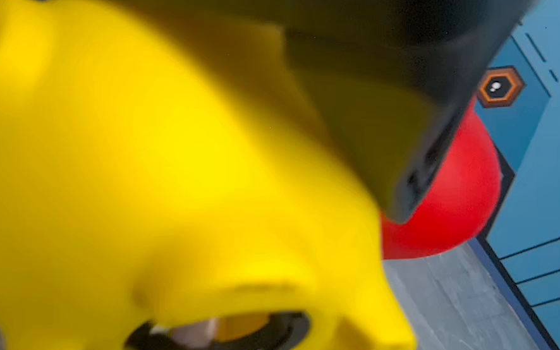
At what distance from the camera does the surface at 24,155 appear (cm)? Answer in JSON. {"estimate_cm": 6.6}
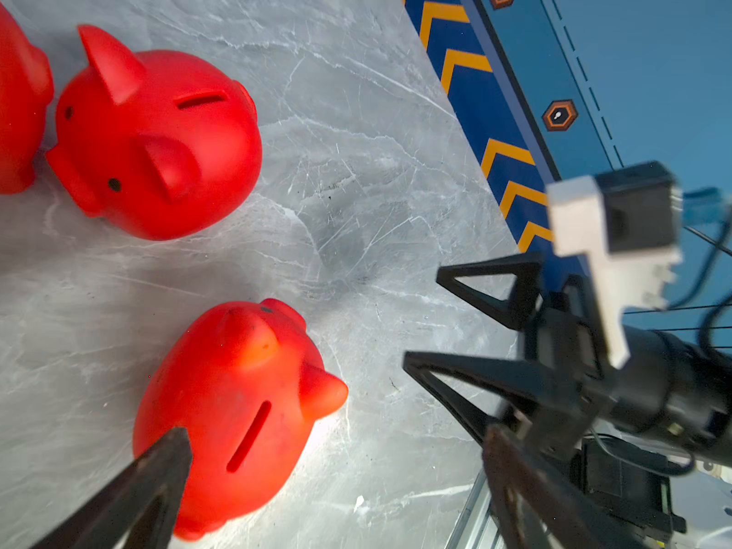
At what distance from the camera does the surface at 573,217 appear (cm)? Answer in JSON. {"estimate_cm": 15.6}
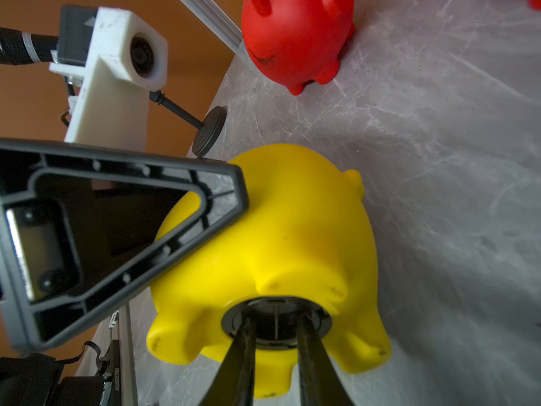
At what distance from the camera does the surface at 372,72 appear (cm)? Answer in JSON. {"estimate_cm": 19.4}
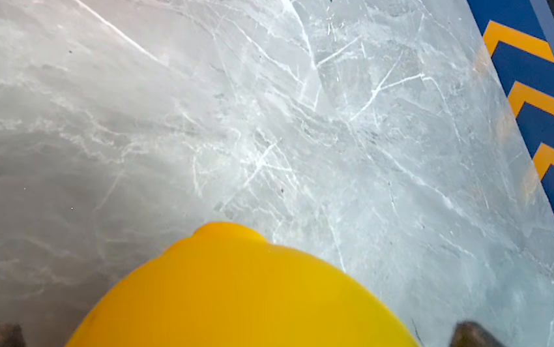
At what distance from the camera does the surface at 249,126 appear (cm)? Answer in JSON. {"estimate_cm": 19.9}
